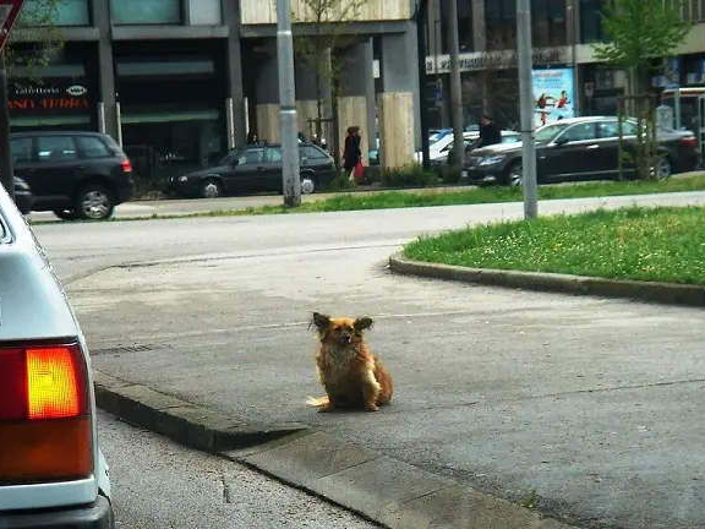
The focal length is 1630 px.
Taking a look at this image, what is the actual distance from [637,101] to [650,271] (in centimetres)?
1901

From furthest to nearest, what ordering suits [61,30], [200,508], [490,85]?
[490,85]
[61,30]
[200,508]

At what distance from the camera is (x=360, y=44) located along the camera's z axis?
4656 centimetres

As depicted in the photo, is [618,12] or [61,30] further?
[61,30]

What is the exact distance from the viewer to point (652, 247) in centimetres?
1482

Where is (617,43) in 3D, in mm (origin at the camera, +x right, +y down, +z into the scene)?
(5581, -4653, 34362)

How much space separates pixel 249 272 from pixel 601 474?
11.0 m

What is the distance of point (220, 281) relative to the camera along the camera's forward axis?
16.2 meters

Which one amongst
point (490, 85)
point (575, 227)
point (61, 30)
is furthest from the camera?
point (490, 85)

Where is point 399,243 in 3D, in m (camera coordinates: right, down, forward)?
(0.60, -0.27, 20.74)

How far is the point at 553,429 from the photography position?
23.7 feet

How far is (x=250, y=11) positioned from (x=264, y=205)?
10803 millimetres

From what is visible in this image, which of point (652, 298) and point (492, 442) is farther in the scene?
point (652, 298)

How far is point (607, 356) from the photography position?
9558 mm

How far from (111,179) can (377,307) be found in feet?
56.8

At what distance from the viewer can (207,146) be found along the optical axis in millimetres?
44999

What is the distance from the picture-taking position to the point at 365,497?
249 inches

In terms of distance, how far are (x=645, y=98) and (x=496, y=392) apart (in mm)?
23969

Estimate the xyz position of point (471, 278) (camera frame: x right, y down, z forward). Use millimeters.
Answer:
(1090, 129, 14916)

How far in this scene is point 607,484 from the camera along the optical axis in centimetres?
598

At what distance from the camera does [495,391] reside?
8.46 m

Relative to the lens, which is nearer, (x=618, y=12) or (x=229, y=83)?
(x=618, y=12)

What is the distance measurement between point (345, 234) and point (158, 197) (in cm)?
1874
